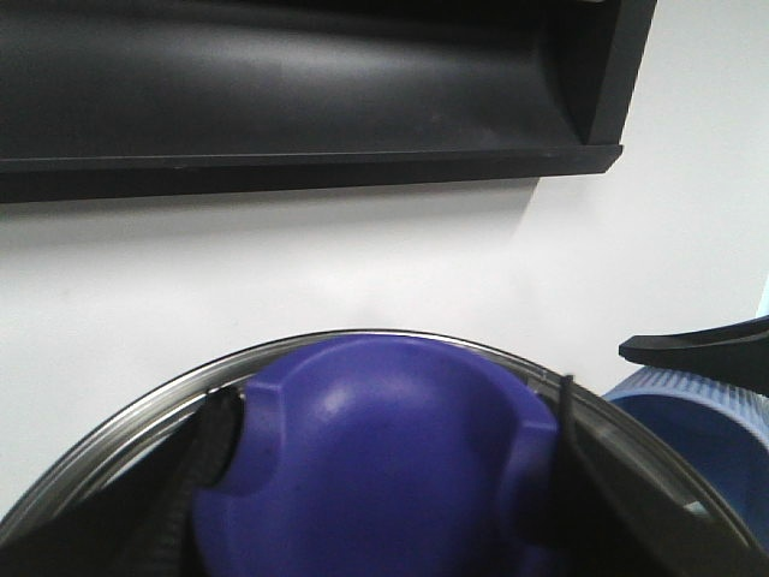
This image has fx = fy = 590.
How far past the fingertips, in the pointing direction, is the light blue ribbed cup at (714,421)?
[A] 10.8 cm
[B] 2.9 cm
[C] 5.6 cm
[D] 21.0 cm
[A] 10.8 cm
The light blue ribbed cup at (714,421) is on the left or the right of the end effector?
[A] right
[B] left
[A] right
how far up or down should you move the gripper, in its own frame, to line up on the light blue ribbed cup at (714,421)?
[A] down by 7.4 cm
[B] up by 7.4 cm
[A] down by 7.4 cm
